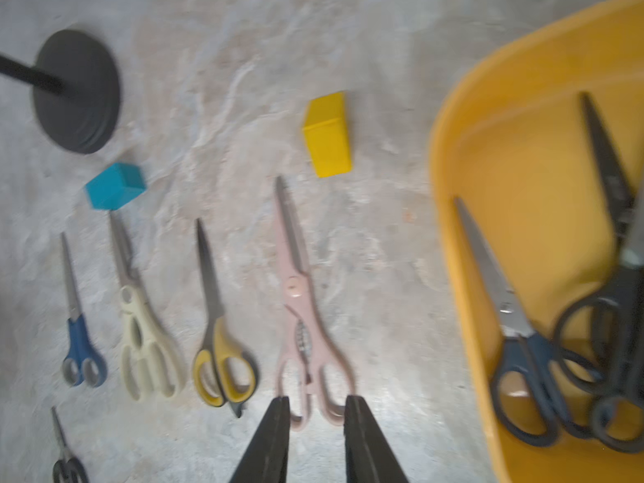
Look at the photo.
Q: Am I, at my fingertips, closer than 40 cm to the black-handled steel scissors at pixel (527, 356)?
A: yep
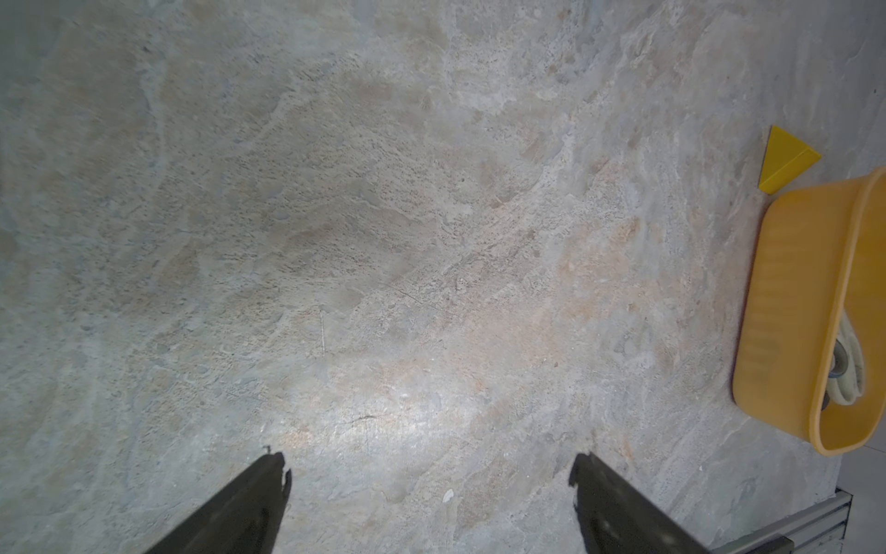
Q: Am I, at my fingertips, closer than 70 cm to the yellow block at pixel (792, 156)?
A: yep
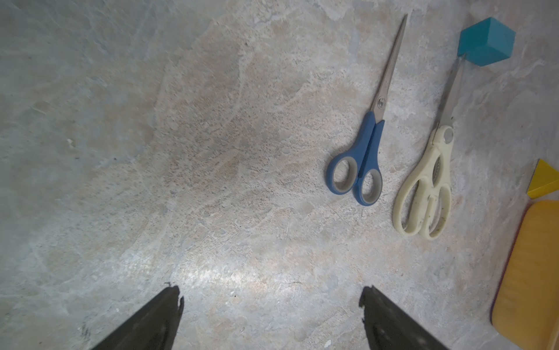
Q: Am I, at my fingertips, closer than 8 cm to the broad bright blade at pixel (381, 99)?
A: nope
